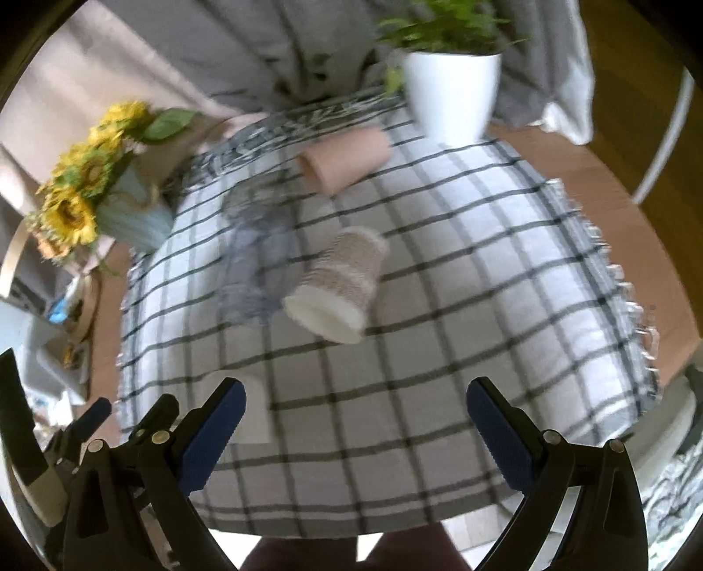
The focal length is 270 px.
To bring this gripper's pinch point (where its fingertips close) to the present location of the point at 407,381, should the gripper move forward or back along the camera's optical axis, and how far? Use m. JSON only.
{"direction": "forward", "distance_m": 0.100}

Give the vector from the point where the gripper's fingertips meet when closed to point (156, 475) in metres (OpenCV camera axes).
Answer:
(-0.053, 0.009, -0.084)

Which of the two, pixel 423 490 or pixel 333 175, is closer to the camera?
pixel 423 490

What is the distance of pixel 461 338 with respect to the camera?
9.18 inches

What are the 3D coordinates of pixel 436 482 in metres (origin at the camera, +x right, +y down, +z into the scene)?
(0.069, 0.154, 0.187)

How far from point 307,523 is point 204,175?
1.893 feet

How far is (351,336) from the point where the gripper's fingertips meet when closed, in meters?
0.102

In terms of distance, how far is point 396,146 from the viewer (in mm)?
358

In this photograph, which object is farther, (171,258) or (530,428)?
(171,258)

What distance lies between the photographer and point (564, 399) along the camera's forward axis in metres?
0.184

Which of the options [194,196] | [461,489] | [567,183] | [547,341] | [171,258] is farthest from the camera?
[194,196]

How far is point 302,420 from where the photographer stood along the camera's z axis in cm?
23.4

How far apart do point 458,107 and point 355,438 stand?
40.4cm

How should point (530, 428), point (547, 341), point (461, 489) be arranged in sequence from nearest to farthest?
1. point (530, 428)
2. point (461, 489)
3. point (547, 341)

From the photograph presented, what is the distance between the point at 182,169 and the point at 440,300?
53.5 centimetres

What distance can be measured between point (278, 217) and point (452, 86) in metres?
0.270

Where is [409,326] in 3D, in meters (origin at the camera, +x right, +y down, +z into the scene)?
(0.051, 0.022, 0.249)

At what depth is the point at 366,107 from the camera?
0.405m

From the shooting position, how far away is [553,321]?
0.704ft

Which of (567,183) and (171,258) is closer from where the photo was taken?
(567,183)

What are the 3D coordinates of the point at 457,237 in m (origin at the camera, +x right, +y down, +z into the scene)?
(0.111, -0.070, 0.275)

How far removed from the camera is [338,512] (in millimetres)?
191

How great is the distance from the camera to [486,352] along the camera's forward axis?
0.729 feet

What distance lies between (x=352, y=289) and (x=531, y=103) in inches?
17.07

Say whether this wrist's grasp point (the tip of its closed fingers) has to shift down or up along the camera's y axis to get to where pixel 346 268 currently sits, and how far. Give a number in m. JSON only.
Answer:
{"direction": "up", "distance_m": 0.064}

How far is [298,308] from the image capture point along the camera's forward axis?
0.768 feet

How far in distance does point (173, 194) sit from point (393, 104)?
0.464 meters
